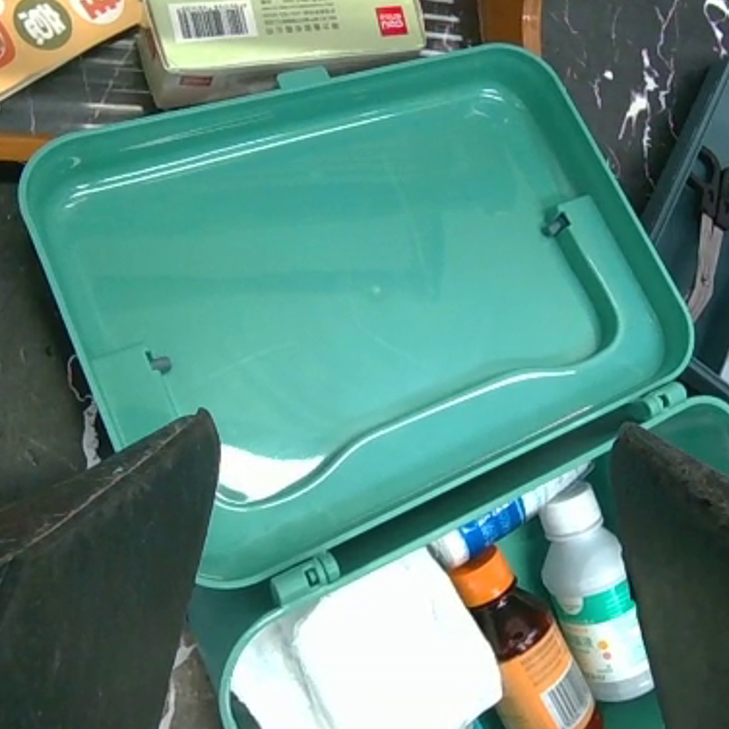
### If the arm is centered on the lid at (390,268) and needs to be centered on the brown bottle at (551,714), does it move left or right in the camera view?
Right.

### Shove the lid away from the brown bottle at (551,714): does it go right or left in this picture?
Left.

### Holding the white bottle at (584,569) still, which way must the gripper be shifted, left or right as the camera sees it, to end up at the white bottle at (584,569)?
Right.

